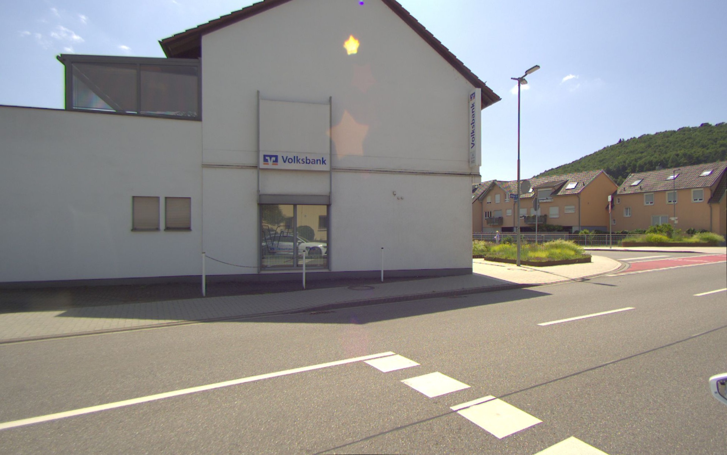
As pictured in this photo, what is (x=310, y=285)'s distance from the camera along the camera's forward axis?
1033 centimetres

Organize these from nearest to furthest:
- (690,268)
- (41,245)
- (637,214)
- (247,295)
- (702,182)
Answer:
1. (247,295)
2. (41,245)
3. (690,268)
4. (702,182)
5. (637,214)

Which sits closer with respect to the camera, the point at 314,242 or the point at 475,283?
the point at 475,283

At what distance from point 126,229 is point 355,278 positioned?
21.5 feet

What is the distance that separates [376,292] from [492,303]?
2598mm

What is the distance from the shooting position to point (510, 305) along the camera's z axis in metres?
7.78

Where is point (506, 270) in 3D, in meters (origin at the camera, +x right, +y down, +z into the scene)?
(4.98, 1.38, 13.25)

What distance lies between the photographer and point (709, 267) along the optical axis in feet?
48.2

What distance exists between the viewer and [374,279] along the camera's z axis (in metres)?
11.3

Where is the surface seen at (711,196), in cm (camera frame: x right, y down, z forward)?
(3948, -364, 4266)

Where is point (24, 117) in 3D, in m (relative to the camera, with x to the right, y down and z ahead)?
(-8.77, -2.77, 9.58)

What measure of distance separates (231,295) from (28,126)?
694cm

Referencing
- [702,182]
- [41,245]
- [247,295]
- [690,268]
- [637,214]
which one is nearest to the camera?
[247,295]

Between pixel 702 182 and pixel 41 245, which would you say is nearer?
pixel 41 245

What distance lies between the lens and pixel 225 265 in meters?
10.9

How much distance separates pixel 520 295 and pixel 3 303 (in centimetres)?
1112

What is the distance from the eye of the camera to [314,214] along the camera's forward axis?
12.3m

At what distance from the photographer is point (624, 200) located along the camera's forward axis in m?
51.6

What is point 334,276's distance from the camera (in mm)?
11704

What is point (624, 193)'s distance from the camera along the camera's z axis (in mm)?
51511

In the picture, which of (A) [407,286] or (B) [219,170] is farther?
(B) [219,170]

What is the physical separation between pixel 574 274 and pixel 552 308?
20.9ft

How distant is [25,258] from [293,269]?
6.83 m
